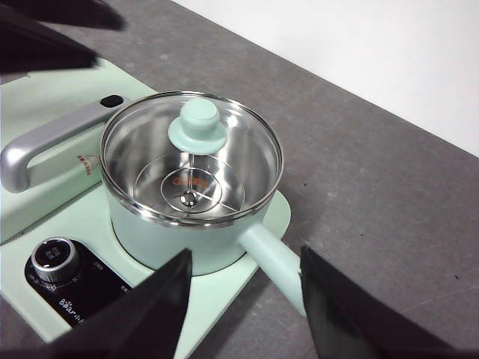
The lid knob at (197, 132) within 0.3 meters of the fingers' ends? yes
